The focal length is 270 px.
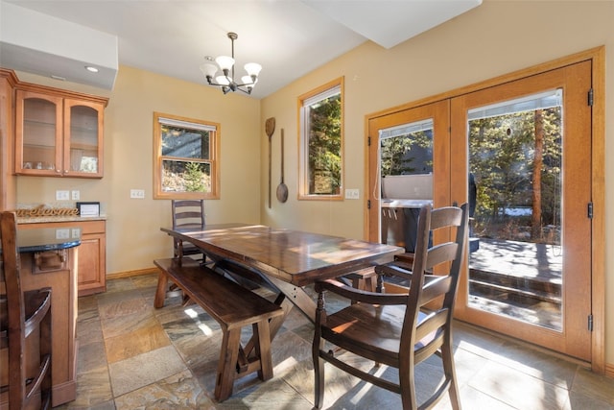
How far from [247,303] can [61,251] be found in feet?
3.31

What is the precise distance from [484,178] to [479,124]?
464mm

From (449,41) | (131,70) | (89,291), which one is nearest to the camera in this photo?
(449,41)

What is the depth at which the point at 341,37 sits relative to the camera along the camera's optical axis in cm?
307

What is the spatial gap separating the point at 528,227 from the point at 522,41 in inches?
55.2

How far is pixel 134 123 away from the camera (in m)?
3.80

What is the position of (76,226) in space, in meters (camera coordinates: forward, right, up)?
(2.99, -2.54, -0.23)

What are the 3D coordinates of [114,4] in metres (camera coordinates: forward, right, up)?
(2.55, -1.81, 1.89)

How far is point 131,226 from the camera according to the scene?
382cm

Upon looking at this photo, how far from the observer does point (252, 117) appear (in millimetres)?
4957

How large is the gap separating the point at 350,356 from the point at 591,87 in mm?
2389

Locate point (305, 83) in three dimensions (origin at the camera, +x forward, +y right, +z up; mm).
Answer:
(4020, -21, 1809)

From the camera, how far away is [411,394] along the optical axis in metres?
1.08

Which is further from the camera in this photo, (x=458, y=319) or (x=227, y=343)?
(x=458, y=319)

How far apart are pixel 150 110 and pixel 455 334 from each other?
4576mm

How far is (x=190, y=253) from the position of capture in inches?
133

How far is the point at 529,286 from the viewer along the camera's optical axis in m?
2.13

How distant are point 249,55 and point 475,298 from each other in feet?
12.0

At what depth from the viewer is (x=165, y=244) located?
160 inches

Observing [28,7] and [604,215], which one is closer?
[604,215]

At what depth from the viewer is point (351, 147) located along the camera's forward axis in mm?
3359

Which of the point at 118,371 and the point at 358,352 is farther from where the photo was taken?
the point at 118,371

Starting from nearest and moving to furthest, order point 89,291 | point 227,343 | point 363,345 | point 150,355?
point 363,345
point 227,343
point 150,355
point 89,291
